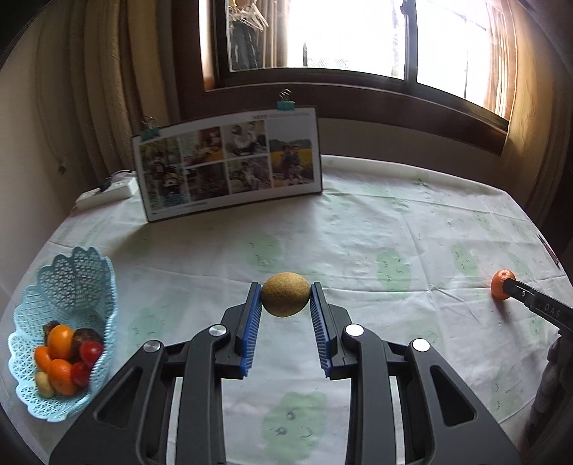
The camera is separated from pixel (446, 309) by 17.8 cm.
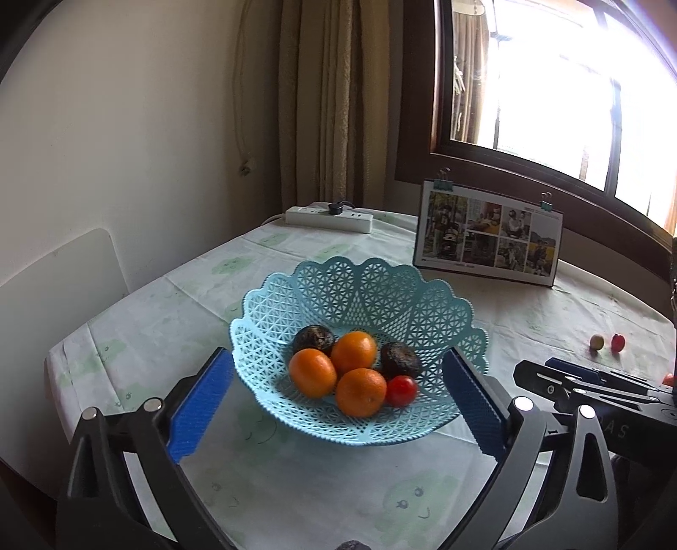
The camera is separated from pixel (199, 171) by 62.6 cm.
